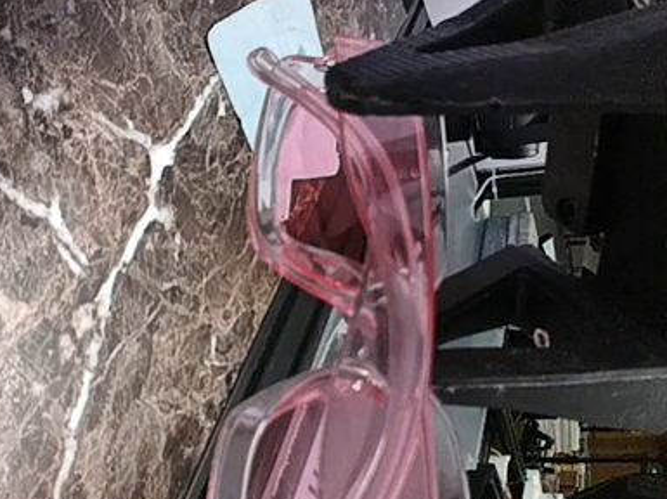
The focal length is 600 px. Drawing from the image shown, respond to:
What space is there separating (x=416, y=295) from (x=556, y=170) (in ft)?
0.249

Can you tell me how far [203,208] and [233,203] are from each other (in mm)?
25

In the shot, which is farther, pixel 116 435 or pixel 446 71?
pixel 116 435

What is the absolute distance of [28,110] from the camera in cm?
19.5

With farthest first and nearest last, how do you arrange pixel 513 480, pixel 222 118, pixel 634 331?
pixel 513 480 → pixel 222 118 → pixel 634 331

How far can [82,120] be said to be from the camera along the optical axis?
220mm

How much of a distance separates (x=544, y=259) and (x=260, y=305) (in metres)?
0.199

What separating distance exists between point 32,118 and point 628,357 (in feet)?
0.677

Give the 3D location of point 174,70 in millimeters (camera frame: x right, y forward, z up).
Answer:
(-77, 270, 86)

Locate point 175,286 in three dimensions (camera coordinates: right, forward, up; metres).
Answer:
(-0.072, 0.266, -0.017)

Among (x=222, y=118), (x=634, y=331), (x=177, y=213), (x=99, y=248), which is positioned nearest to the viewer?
(x=634, y=331)

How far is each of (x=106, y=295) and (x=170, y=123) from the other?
89mm

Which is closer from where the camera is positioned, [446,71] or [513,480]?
[446,71]

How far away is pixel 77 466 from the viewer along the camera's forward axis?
204mm

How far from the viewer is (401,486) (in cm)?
8.0

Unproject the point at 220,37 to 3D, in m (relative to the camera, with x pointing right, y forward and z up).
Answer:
(-0.061, 0.304, 0.114)

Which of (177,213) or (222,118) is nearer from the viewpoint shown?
(177,213)

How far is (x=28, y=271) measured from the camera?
195 mm

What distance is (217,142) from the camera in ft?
0.985

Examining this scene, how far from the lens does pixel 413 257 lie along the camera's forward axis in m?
0.100

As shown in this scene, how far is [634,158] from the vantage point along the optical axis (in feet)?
0.425

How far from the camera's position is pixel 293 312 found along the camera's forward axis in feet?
1.178

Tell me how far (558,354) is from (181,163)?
20.5cm
